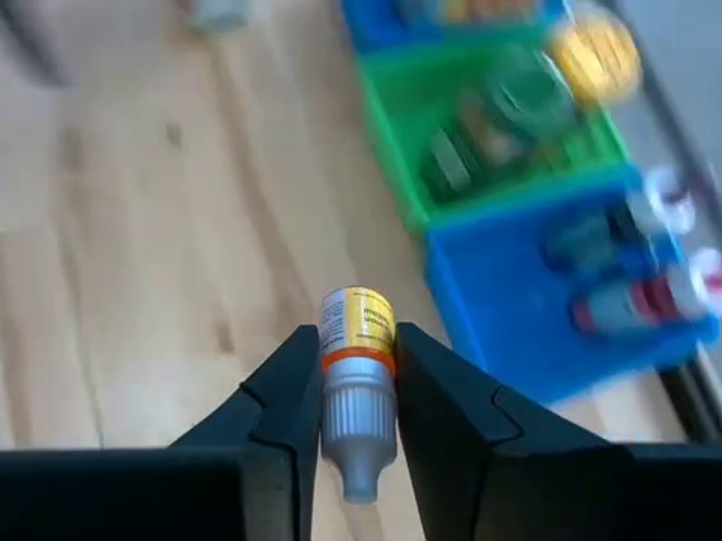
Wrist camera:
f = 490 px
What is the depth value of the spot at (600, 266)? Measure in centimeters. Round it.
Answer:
32
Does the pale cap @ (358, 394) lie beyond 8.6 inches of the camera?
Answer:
No
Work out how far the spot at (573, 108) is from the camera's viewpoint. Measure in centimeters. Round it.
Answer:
26
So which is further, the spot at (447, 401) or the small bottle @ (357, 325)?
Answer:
small bottle @ (357, 325)
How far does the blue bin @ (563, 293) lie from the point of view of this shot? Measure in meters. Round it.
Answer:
0.35
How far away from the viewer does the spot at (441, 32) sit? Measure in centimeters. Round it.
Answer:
32
